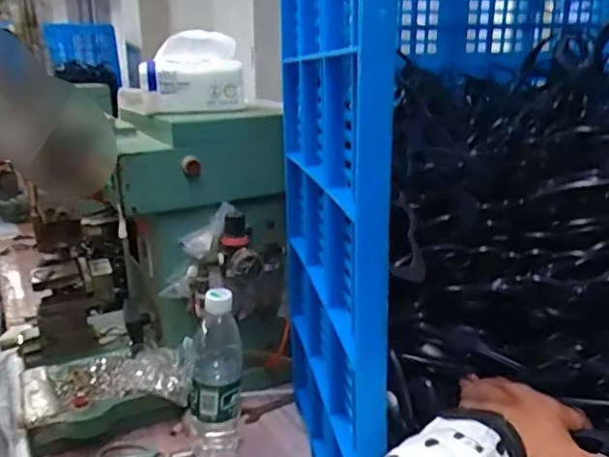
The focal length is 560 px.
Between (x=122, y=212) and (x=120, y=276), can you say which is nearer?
(x=122, y=212)

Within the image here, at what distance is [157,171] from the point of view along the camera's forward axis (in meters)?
0.726

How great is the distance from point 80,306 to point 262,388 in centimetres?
31.8

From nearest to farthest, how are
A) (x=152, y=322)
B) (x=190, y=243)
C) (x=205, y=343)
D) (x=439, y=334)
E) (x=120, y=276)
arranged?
(x=439, y=334) < (x=205, y=343) < (x=190, y=243) < (x=152, y=322) < (x=120, y=276)

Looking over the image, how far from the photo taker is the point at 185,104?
0.798 meters

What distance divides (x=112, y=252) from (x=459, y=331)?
85.3cm

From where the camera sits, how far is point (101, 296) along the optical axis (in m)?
0.930

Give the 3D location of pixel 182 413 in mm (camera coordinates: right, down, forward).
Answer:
(-174, 264, 799)

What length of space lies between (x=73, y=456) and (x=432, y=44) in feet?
2.360

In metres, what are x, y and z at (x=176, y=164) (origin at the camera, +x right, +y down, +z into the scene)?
(-0.171, -0.086, 0.747)

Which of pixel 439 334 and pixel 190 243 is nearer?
pixel 439 334

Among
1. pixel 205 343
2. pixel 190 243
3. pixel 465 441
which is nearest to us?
pixel 465 441

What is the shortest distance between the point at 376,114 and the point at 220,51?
1.727ft

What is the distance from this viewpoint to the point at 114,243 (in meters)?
1.154

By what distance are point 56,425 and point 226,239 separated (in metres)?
0.318

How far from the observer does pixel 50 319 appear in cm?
86.5

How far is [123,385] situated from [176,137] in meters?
0.350

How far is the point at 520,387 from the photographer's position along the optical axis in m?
0.452

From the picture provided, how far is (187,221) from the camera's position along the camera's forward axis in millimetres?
802

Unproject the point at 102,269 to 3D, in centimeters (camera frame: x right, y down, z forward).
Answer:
(-33.4, 6.8, 93.0)

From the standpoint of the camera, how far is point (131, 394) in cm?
77.2

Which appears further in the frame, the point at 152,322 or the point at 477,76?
the point at 152,322

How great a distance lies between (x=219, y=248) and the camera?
787 mm
